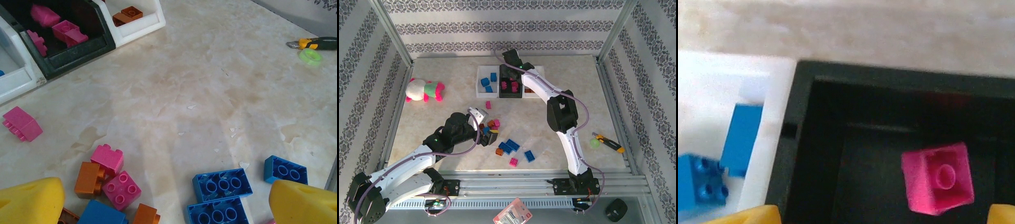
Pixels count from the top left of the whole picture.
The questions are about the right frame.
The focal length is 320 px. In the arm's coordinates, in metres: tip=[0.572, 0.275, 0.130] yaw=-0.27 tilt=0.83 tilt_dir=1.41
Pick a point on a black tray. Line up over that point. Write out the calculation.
Black tray: pixel (923, 76)
Going straight down, the gripper lands at: (904, 222)
Offset right in the image ≈ 0.015 m
Offset up in the image ≈ 0.060 m
Image right, in the arm's axes = (cos(yaw), sin(yaw)) = (cos(-0.27), sin(-0.27)) = (0.964, -0.267)
Image up, in the arm's axes = (-sin(yaw), cos(yaw)) = (0.267, 0.964)
Move = offset right × image right + offset up × image up = 0.015 × (0.964, -0.267) + 0.060 × (0.267, 0.964) = (0.030, 0.054) m
Goal = tip + move = (0.572, 0.275) + (0.030, 0.054) = (0.602, 0.329) m
Length of the move = √(0.030² + 0.054²) = 0.062 m
Lined up before moving (within 0.02 m)? 0.062 ≥ 0.02, so no
